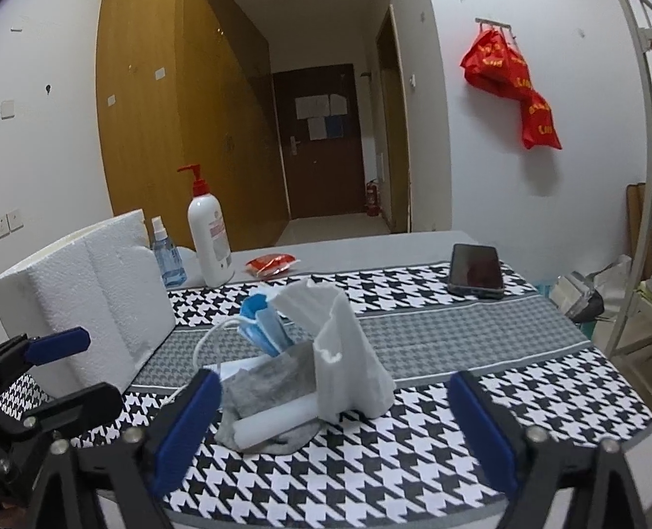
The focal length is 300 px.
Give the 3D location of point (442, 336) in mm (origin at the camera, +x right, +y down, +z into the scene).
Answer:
(119, 72, 282)

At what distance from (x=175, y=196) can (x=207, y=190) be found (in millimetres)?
1199

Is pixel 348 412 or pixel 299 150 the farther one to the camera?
pixel 299 150

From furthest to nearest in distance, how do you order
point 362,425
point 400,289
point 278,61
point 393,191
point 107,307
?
point 278,61 > point 393,191 > point 400,289 > point 107,307 > point 362,425

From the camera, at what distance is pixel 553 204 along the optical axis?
122.6 centimetres

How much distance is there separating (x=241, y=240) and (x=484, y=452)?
7.223 ft

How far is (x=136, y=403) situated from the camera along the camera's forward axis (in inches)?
9.06

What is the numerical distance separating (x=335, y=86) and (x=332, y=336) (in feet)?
13.06

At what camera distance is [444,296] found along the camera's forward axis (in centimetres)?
35.4

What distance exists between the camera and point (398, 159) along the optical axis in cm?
263.0

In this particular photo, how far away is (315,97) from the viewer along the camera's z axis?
3.43 m

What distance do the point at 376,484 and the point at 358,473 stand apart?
1.5 cm

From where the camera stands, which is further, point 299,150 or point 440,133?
point 299,150

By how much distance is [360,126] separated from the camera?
11.690 feet

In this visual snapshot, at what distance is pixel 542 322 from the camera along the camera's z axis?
271mm

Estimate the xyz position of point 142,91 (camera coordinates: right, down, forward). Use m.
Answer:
(-0.993, -0.963, 1.193)

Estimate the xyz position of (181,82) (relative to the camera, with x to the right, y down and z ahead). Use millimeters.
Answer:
(-767, -986, 1242)

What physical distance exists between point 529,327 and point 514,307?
44mm

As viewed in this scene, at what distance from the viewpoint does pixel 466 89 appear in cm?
107.0

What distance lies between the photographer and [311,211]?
4.02 m

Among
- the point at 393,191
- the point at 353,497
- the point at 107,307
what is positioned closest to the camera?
the point at 353,497

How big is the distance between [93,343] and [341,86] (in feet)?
13.01

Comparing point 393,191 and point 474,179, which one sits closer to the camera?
point 474,179
